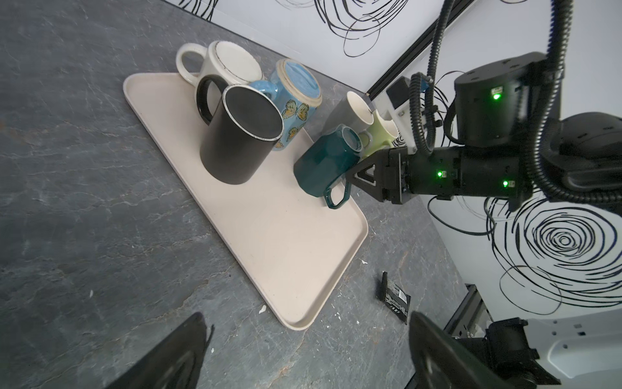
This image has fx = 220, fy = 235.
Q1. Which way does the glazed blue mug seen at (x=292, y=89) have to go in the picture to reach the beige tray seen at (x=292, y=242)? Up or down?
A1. down

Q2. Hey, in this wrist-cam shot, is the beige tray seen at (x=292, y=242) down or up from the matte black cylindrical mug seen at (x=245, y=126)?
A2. down

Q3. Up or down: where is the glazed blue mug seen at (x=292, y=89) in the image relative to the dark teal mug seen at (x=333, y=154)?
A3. up

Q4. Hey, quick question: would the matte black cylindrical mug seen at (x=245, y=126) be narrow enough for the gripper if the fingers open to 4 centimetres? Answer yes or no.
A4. no

